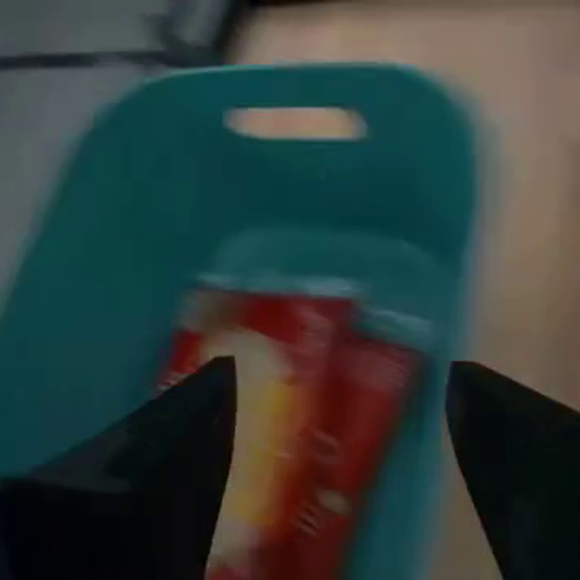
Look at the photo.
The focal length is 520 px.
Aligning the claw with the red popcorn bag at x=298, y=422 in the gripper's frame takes 13 mm to the left and 84 mm down.
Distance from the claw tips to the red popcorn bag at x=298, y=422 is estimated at 141 mm.
